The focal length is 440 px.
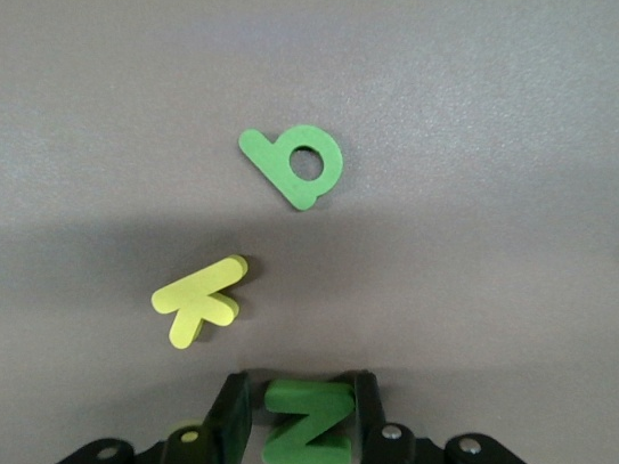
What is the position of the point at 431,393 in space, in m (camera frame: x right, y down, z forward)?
(0.044, 0.058, 0.154)

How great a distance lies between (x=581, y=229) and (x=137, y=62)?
0.525 feet

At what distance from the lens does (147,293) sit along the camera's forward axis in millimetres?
157

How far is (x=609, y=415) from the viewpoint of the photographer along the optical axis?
0.151 meters

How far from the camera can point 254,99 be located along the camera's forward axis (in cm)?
14.8

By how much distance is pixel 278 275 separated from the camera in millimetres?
153

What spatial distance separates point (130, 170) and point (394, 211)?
91 millimetres

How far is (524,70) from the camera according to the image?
141 millimetres

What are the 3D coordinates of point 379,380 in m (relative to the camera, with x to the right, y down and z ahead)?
(0.025, 0.053, 0.155)

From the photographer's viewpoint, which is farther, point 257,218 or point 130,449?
point 257,218

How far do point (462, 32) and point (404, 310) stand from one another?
0.095 metres

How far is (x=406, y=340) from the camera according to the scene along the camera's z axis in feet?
0.502

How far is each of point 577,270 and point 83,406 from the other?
18.2 centimetres

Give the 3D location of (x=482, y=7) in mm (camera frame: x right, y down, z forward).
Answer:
(56, -73, 140)

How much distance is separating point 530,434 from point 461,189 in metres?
0.092

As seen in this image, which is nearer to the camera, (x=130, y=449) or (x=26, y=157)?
(x=130, y=449)

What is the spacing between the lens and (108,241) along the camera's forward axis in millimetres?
156

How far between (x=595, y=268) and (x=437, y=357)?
0.063m

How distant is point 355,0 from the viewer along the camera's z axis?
0.143m

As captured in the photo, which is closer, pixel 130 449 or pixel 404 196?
pixel 130 449

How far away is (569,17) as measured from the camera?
0.455ft
